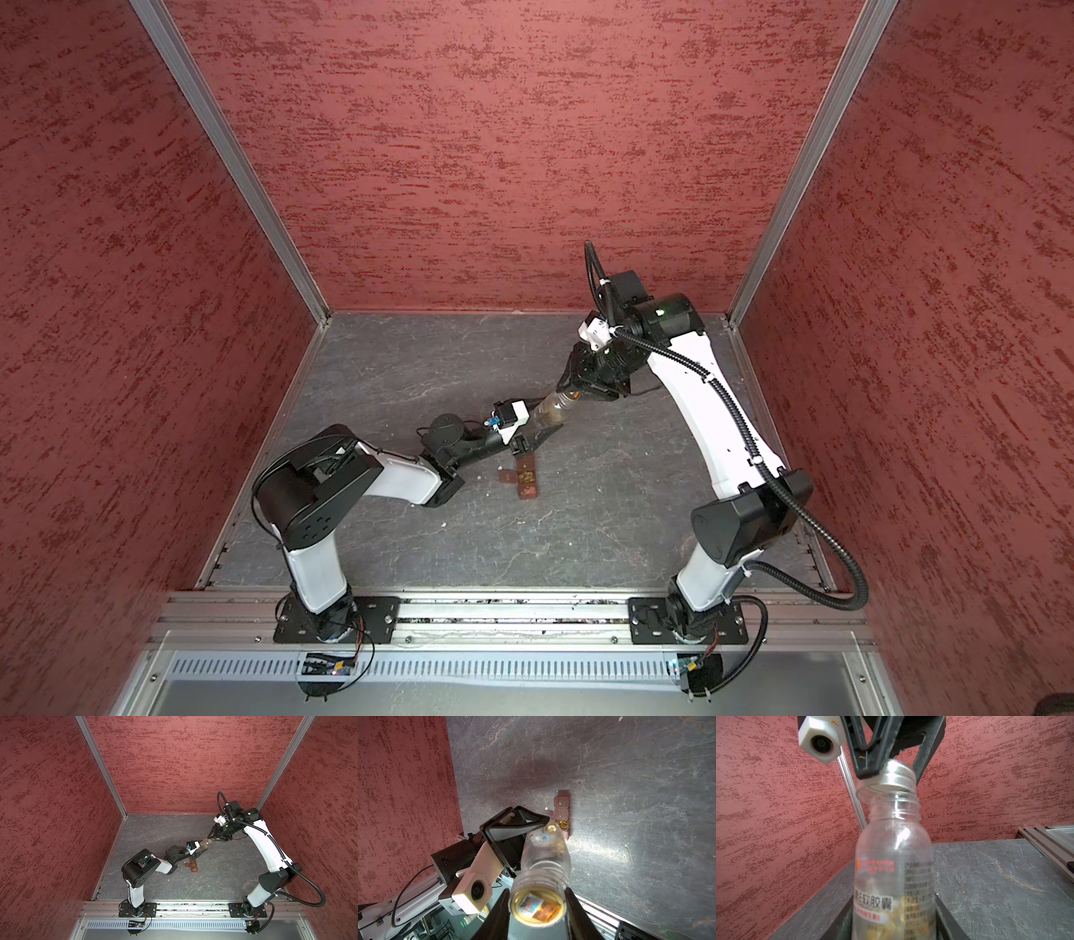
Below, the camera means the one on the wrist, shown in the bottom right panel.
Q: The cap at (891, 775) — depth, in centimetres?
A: 7.0
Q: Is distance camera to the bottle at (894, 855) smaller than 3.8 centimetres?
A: no
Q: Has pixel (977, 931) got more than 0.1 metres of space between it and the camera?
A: yes
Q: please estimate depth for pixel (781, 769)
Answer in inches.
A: 17.3
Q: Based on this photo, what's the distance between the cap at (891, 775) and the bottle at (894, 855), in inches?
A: 1.6
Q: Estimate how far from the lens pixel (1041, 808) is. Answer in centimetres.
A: 45.0
